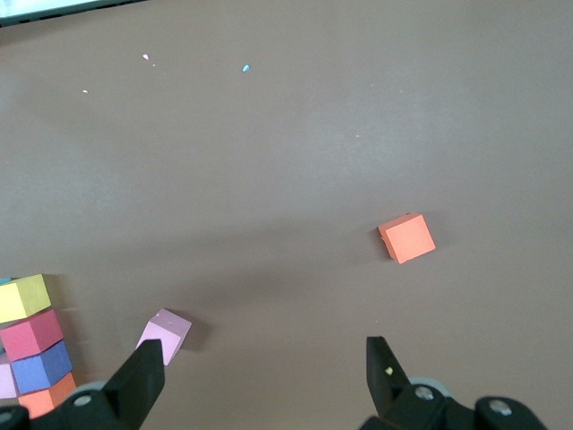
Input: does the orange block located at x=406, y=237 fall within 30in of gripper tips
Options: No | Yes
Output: Yes
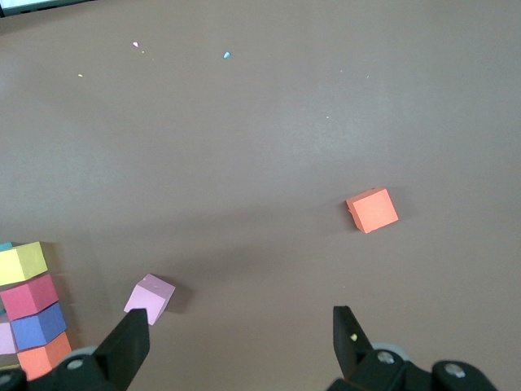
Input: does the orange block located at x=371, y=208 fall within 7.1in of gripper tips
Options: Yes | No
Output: No
